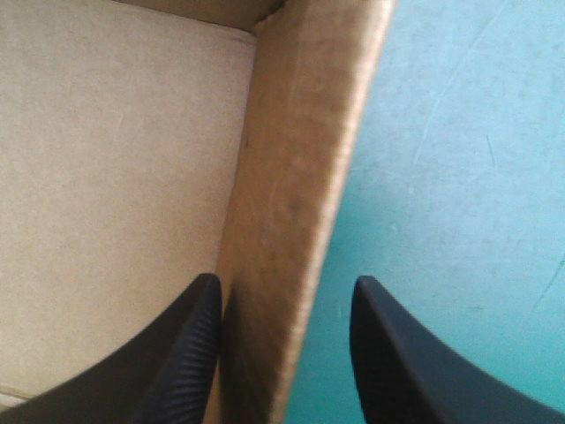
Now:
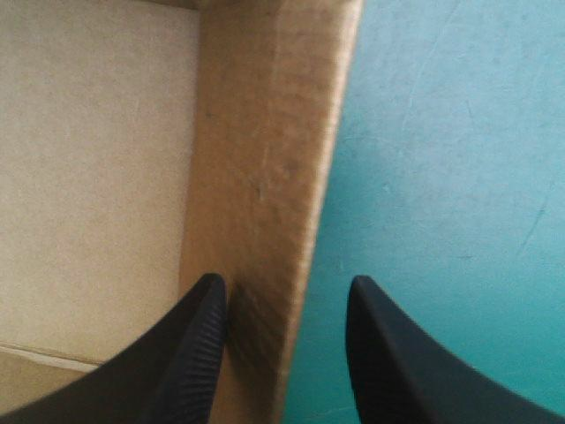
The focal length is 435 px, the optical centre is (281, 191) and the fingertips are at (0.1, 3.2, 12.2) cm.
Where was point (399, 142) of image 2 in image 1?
[410, 177]
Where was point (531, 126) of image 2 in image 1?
[558, 167]
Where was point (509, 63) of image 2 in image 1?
[536, 96]
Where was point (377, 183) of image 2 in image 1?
[384, 221]
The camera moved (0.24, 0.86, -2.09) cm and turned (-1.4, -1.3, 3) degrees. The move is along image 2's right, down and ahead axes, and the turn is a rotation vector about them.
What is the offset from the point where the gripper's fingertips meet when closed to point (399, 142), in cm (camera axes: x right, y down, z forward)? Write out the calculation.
In image 1: (410, 177)
Lens distortion: small
Corrected for the turn = (410, 177) rotated by (1.4, 1.3, -3) degrees = (420, 159)
Parallax in x = 420 - 399 = 21 px
Pixels from centre = 420 - 281 = 139 px
Depth = (focal length × move right - pixels from centre × move ahead) / parallax = (435 × 0.24 - 139 × (-2.09)) / 21 = (104.4 - (-290.51)) / 21 = 394.91 / 21 = 18.8 cm
Right of the camera = (x - centre x) × depth / focal length = (399 - 281) × 18.8 / 435 = 5.1 cm
Down from the camera = (y - centre y) × depth / focal length = (142 - 191) × 18.8 / 435 = -2.1 cm
Offset = (right, down, depth) - fingertips = (5.1, -2.1, 18.8) - (0.1, 3.2, 12.2) = (5.0, -5.3, 6.6) cm
Would closing now pinch that exact spot? no
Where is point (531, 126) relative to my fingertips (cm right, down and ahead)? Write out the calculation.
In image 1: (558, 167)
Lens distortion: small
Corrected for the turn = (558, 167) rotated by (1.4, 1.3, -3) degrees = (571, 141)
Parallax in x = 571 - 531 = 40 px
Pixels from centre = 571 - 281 = 290 px
Depth = (focal length × move right - pixels from centre × move ahead) / parallax = (435 × 0.24 - 290 × (-2.09)) / 40 = (104.4 - (-606.1)) / 40 = 710.5 / 40 = 17.8 cm
Right of the camera = (x - centre x) × depth / focal length = (531 - 281) × 17.8 / 435 = 10.2 cm
Down from the camera = (y - centre y) × depth / focal length = (126 - 191) × 17.8 / 435 = -2.7 cm
Offset = (right, down, depth) - fingertips = (10.2, -2.7, 17.8) - (0.1, 3.2, 12.2) = (10.1, -5.9, 5.6) cm
Would closing now pinch that exact spot? no
